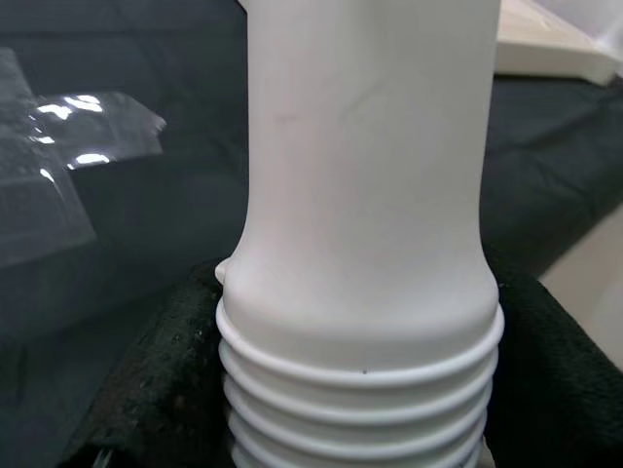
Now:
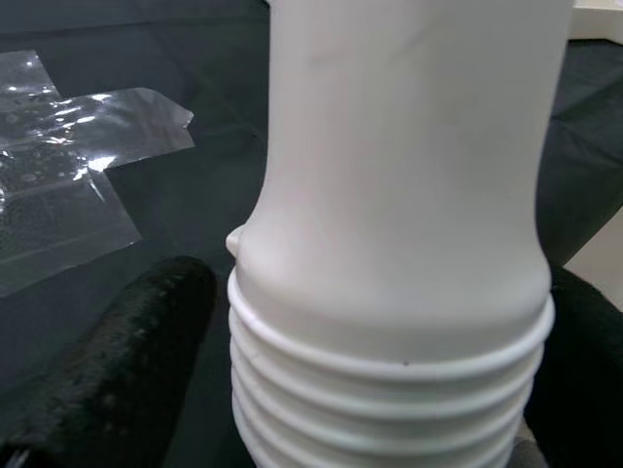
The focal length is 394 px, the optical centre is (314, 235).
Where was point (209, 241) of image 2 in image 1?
[167, 244]
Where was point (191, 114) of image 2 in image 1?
[164, 122]
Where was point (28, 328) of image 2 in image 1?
out of view
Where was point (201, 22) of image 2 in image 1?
[184, 34]
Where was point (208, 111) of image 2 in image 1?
[182, 120]
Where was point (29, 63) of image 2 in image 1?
[4, 62]
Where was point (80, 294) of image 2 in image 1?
[25, 290]
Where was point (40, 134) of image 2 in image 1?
[6, 129]
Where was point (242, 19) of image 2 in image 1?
[226, 34]
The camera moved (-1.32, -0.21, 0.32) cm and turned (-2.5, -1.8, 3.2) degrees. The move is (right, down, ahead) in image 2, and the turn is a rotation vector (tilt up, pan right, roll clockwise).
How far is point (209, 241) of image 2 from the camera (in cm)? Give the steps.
In image 1: (167, 244)
Lens distortion: small
Without the rotation = (167, 244) rotated by (2.5, 1.8, -3.2) degrees = (181, 235)
Parallax in x = 181 - 209 = -28 px
Pixels from centre = 181 - 314 = -133 px
Depth = (focal length * move right - pixels from centre * move ahead) / parallax = (394 * (-1.32) - (-133) * 0.32) / (-28) = (-520.08 - (-42.56)) / (-28) = -477.52 / (-28) = 17.1 cm
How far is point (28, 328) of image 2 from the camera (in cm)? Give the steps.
In image 1: out of view, so can't triangulate
Depth by eye ~ 12.6 cm
